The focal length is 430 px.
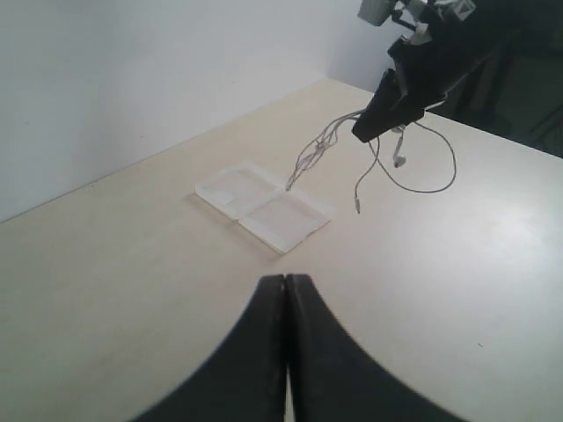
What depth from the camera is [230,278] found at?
528 millimetres

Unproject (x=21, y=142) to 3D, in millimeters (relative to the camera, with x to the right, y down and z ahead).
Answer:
(-328, -62, 556)

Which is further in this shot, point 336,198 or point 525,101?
point 525,101

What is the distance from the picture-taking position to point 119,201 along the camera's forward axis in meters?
0.64

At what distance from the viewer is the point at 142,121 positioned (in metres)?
0.69

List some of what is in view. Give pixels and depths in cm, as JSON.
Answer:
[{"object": "case", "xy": [263, 204], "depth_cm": 64.4}]

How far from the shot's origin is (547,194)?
0.72 metres

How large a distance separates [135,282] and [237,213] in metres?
0.17

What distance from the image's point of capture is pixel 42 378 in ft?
1.36

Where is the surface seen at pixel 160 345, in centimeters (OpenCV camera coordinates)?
(-12.3, 16.0, 45.0)

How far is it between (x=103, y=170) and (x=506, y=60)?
2.50 meters

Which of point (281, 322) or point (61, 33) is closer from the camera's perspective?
point (281, 322)

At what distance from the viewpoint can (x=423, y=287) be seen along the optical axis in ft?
1.75

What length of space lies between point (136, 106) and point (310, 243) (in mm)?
341

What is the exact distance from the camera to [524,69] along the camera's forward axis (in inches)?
126.09

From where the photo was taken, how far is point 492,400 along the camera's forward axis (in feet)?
1.38

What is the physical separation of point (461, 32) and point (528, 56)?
11.637ft

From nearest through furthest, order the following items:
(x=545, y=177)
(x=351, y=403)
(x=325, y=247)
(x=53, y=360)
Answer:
(x=351, y=403) → (x=53, y=360) → (x=325, y=247) → (x=545, y=177)
